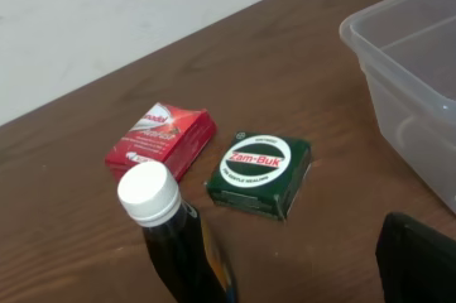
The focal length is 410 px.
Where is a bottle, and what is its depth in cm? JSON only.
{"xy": [191, 267], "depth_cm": 22.3}
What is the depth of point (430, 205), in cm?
26.2
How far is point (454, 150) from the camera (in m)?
0.22
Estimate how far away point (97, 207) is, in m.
0.40
